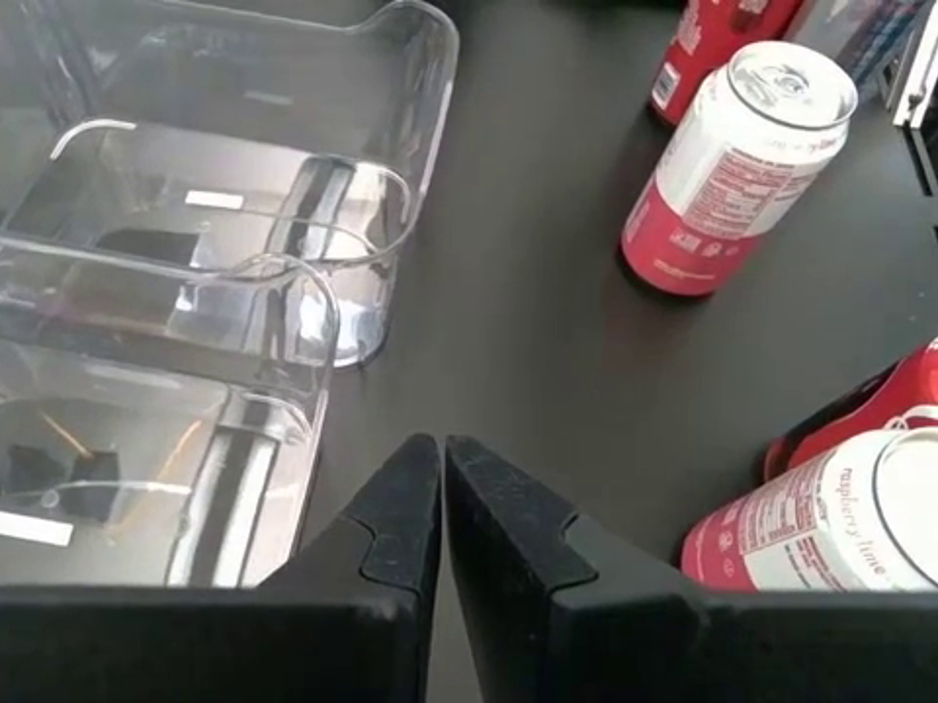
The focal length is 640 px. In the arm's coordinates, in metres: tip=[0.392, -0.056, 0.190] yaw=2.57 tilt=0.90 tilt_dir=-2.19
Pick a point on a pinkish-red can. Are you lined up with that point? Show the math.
Pinkish-red can: at (729, 166)
Spot straight below the gripper: (385, 634)
Error right in the picture ≈ 0.147 m
Error up in the picture ≈ 0.179 m
Picture right, in the arm's axes = (cos(yaw), sin(yaw)) = (cos(2.57), sin(2.57)) = (-0.841, 0.541)
Picture up, in the arm's axes = (-sin(yaw), cos(yaw)) = (-0.541, -0.841)
Move = error right · picture right + error up · picture up = 0.147 · (-0.841, 0.541) + 0.179 · (-0.541, -0.841) = (-0.220, -0.071) m
New position = tip + move = (0.392, -0.056) + (-0.220, -0.071) = (0.172, -0.127) m
Length of the move = √((-0.220)² + (-0.071)²) = 0.231 m
Lined up (within 0.02 m)? 0.231 ≥ 0.02, so no
